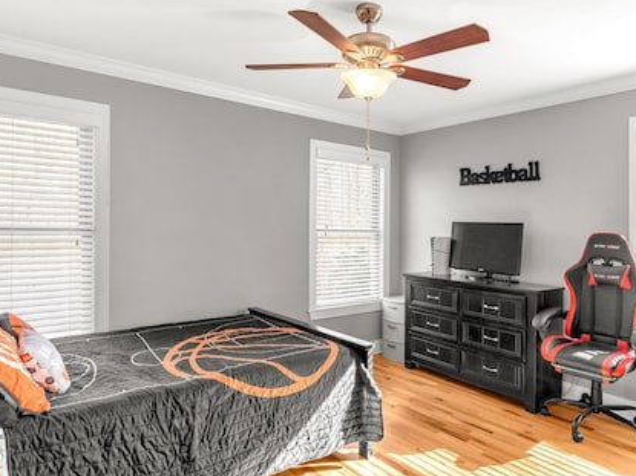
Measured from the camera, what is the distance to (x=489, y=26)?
8.40 ft

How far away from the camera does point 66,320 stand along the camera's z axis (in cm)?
343

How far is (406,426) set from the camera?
3.32 meters

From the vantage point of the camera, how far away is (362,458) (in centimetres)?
289

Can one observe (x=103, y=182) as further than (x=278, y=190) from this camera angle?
No

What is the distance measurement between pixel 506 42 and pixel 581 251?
1916 mm

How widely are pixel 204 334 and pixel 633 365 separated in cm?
292

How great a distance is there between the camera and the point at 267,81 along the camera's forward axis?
3751 millimetres

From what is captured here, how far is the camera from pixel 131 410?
2208 millimetres

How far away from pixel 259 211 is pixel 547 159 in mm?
2591

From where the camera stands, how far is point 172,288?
381 cm

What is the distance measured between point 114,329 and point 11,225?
961 mm

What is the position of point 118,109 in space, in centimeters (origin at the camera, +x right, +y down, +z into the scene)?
(-145, -95, 353)

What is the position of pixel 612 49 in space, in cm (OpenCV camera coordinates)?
(190, -122, 281)

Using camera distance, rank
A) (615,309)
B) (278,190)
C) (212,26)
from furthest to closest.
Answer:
(278,190), (615,309), (212,26)

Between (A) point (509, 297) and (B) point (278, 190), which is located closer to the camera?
(A) point (509, 297)

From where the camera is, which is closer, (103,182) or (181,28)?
(181,28)

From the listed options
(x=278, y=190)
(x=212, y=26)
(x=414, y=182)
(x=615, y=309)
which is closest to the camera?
(x=212, y=26)

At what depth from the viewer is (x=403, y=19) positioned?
97.8 inches

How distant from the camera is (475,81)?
3.53 m

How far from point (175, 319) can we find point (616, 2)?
3.59 m

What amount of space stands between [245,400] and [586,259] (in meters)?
2.61

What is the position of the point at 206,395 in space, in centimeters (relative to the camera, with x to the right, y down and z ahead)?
(-54, 77, 239)
